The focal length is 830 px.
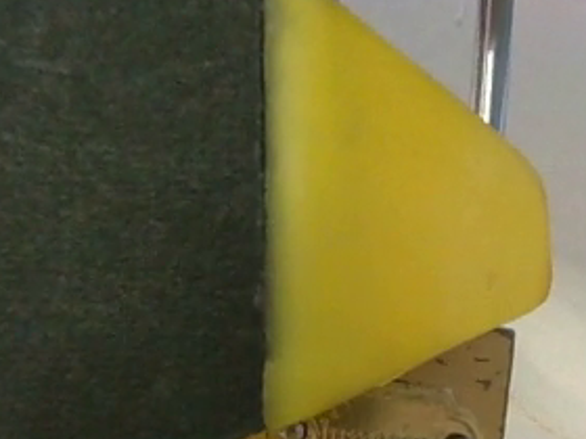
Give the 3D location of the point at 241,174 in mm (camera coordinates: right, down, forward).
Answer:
(-4, -3, 63)

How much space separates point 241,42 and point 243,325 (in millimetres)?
21

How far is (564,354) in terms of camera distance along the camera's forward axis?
0.129 meters

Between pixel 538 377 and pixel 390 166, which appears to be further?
pixel 538 377

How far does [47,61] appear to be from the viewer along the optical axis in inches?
2.29

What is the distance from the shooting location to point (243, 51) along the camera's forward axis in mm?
64

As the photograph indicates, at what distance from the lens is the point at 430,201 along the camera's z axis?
0.234 feet

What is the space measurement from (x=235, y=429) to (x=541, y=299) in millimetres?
39

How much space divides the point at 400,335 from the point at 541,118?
8.1 cm

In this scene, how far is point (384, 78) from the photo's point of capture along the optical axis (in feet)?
0.225

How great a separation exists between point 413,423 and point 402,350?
0.015 m

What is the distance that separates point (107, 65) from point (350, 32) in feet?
0.064

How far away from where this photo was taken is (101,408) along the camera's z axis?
0.189 feet

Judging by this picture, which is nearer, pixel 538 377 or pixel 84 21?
pixel 84 21

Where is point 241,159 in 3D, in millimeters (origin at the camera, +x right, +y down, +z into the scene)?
(-4, -4, 63)

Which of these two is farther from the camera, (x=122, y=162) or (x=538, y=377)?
(x=538, y=377)

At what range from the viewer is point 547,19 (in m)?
0.140

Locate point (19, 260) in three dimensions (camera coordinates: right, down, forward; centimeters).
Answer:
(-1.8, 0.3, 5.6)

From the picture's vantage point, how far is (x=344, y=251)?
0.215ft

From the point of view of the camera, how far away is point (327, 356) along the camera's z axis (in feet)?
0.212
